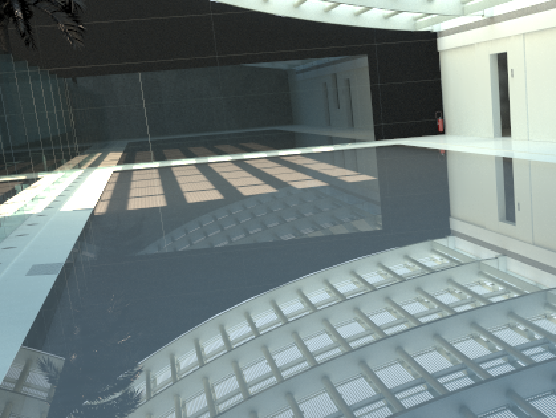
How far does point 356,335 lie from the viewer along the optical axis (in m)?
7.85

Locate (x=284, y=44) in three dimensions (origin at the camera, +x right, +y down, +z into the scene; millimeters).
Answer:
(300, -5058, 39709)

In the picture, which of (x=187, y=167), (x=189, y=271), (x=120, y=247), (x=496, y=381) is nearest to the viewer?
(x=496, y=381)

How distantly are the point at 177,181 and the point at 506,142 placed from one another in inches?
351

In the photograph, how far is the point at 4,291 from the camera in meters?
11.7

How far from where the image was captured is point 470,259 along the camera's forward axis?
10878 millimetres

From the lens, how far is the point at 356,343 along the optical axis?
7585 millimetres

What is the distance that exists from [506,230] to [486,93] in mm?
22702

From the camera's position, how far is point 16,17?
111 feet

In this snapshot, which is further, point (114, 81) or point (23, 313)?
point (114, 81)

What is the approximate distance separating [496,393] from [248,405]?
4.38 feet

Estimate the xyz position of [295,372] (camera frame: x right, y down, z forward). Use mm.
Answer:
(90, 947, 6915)

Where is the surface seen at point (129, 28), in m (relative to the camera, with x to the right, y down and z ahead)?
(-4.47, -5.31, 39.17)

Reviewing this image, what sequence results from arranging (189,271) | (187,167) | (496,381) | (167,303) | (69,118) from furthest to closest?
(69,118) > (187,167) > (189,271) > (167,303) > (496,381)

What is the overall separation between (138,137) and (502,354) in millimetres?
31947

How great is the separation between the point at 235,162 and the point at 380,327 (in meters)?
26.8

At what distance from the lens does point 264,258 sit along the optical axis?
40.9 ft

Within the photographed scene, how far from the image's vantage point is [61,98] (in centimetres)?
3434

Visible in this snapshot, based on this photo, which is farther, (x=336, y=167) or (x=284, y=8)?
(x=284, y=8)

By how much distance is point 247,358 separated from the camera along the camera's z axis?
24.4 feet

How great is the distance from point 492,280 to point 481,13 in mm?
25053

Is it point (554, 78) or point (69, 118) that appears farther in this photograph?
point (69, 118)

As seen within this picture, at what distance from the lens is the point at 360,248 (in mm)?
12456
